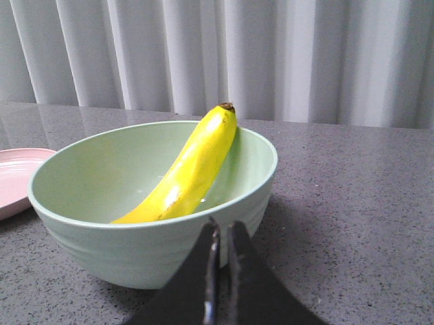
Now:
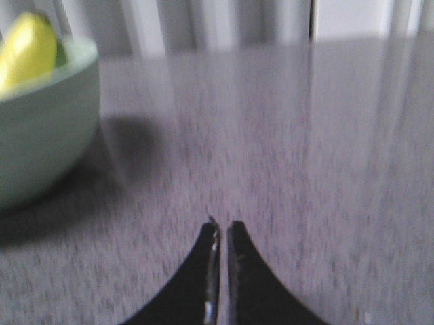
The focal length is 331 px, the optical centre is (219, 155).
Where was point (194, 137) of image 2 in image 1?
[343, 249]
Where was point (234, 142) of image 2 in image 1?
[390, 269]
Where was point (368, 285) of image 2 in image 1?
out of view
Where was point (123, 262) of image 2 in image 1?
out of view
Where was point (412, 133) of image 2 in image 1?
out of view
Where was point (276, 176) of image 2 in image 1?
out of view
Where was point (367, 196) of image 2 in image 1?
out of view
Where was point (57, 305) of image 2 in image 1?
out of view
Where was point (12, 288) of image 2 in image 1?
out of view
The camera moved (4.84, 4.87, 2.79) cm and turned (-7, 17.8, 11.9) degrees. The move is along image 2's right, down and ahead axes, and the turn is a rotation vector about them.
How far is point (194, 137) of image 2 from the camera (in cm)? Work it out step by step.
Same point in image 1: (343, 249)
Lens distortion: small
With the camera's turn undone = (343, 249) rotated by (7, -17.8, -11.9) degrees = (245, 187)
Shift in x = 245 - 194 = 51 px
Pixels from centre = 245 - 219 = 26 px
Depth = (focal length × move right - pixels from centre × move ahead) / shift = (331 × 4.84 - 26 × 2.79) / 51 = (1602.04 - 72.54) / 51 = 1529.5 / 51 = 30.0 cm
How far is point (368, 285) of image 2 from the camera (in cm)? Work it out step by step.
Same point in image 1: out of view, so can't triangulate
Estimated depth ≈ 16.0 cm
